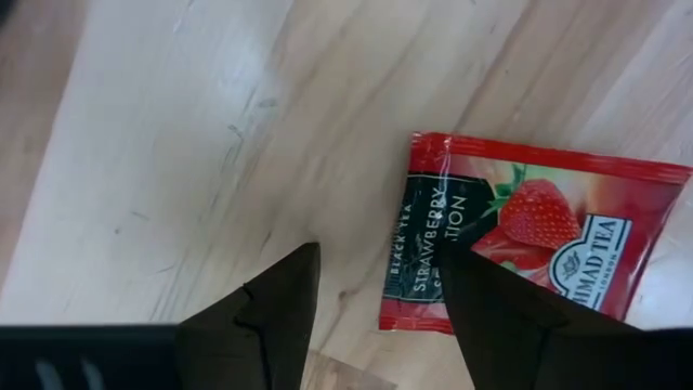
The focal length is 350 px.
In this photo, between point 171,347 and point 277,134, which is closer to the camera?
point 171,347

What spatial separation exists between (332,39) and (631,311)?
0.409 ft

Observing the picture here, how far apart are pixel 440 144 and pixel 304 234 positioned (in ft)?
0.145

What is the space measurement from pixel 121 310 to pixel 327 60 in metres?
0.095

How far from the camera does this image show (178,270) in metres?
0.102

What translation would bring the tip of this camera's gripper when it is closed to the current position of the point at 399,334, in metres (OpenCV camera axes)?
(0.006, 0.024, 0.003)

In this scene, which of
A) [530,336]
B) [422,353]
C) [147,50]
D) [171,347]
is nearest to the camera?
[171,347]

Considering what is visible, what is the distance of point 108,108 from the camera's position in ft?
0.284

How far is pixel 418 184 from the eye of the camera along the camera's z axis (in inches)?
3.70

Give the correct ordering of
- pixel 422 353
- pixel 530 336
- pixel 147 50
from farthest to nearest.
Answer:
pixel 422 353 > pixel 147 50 > pixel 530 336

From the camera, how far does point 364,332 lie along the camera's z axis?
112 mm

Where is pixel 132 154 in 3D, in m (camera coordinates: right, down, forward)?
(-0.056, -0.011, 0.090)

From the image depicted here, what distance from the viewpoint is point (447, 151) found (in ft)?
0.300

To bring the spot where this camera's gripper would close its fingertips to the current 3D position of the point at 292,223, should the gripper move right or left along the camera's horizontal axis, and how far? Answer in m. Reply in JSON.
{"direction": "left", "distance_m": 0.026}

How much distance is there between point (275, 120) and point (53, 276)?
81mm

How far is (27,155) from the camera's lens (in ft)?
0.294

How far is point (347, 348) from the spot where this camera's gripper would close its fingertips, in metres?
0.032

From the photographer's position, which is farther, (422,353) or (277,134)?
(422,353)

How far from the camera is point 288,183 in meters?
0.095

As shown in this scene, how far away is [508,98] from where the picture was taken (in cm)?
8.9

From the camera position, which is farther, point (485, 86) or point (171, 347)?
point (485, 86)

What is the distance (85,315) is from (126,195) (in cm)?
4.4

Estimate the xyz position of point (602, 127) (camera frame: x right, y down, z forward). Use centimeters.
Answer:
(6.8, -1.9, 9.3)

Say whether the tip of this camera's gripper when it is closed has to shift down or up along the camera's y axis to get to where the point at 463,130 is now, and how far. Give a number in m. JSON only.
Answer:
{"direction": "up", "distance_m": 0.037}

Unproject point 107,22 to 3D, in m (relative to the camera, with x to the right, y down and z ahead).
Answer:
(-0.056, -0.041, 0.080)

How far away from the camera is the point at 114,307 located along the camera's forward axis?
4.15 inches

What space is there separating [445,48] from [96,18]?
8.2 cm
